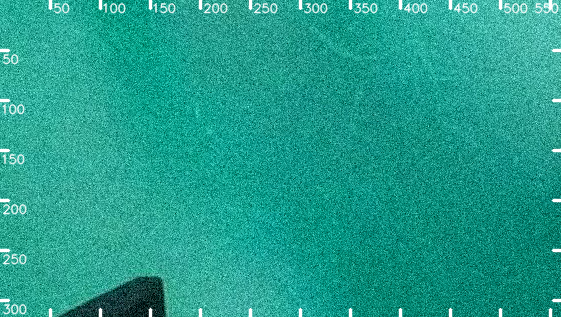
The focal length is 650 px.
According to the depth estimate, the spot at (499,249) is 30.4cm from the camera.
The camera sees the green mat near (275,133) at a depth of 33.2cm.
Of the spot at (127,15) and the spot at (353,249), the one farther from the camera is the spot at (127,15).
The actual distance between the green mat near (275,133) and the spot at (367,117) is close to 5.2cm.
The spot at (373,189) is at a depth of 31.7cm.
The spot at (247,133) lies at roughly 33.0cm from the camera.
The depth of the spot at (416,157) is 33.5cm.
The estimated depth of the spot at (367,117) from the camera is 34.8cm.
